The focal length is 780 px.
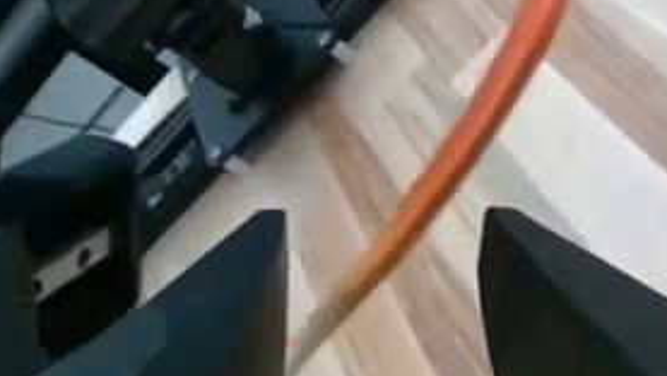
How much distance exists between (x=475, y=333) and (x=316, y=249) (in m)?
0.129

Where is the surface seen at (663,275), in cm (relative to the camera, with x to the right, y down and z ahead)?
(12.7, 3.3, 30.8)

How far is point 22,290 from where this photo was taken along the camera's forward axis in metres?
0.185

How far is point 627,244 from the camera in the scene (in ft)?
1.065

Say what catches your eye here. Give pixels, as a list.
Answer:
- handle (490, 124)

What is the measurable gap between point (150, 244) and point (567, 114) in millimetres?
341

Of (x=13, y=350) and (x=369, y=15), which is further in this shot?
(x=369, y=15)

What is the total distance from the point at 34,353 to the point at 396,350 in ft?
0.757

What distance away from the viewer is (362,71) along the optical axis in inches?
20.06

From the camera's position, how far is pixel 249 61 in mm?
521

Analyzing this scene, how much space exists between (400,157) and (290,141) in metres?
0.110

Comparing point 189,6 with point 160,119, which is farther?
point 160,119

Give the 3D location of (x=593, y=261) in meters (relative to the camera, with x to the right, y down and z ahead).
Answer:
(0.029, 0.008, 0.088)

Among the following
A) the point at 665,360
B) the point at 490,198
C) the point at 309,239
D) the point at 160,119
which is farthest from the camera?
the point at 160,119

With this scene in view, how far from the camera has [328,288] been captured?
1.433 ft

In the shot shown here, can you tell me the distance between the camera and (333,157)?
1.601 feet

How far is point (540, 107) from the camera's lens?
1.276 ft

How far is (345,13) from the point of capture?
52.6 centimetres
